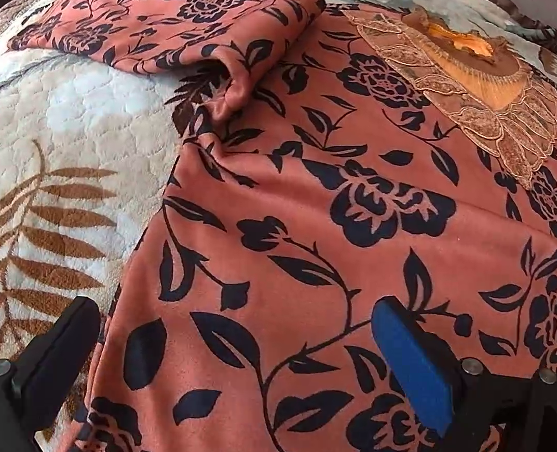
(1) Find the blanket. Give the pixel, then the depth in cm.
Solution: column 28, row 140, 17.2 cm
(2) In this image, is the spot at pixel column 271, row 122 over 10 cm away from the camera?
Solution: Yes.
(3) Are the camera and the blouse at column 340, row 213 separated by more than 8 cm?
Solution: Yes.
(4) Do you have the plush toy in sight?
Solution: No.
